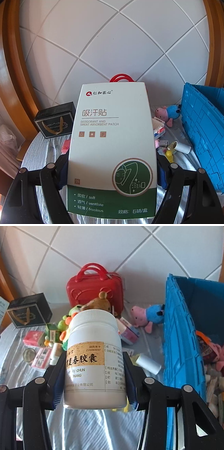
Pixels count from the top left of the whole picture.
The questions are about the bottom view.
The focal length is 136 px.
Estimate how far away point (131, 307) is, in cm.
78.2
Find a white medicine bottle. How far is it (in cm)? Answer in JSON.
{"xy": [94, 356], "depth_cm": 9.2}
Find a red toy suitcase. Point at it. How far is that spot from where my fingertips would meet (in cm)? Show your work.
Where the fingertips would meet: at (97, 357), depth ~ 12.9 cm
Red toy suitcase: at (95, 288), depth ~ 63.6 cm
Ahead = object depth - fingertip depth = 63.6 - 12.9 = 50.7 cm
Right of the fingertips ~ -0.3 cm
Down from the fingertips ~ -18.7 cm
Total distance = sqrt(ahead**2 + right**2 + down**2) = sqrt(50.7**2 + (-0.3)**2 + (-18.7)**2) = 54.0 cm
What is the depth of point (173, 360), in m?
0.295
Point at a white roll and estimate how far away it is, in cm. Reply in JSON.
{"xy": [148, 362], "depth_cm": 46.0}
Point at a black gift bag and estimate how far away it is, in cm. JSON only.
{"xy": [30, 310], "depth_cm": 72.4}
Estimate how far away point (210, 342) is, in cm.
42.1
